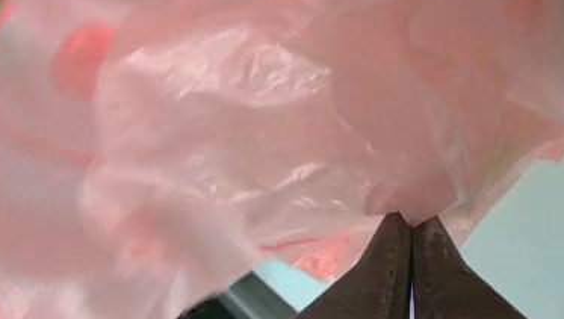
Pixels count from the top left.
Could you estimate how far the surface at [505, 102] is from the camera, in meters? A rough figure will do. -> 0.15
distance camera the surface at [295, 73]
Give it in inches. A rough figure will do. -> 6
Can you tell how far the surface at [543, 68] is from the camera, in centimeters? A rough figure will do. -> 16
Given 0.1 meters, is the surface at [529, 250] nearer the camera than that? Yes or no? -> No.
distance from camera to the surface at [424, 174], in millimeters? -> 138
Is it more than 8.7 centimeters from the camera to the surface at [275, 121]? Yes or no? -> Yes.
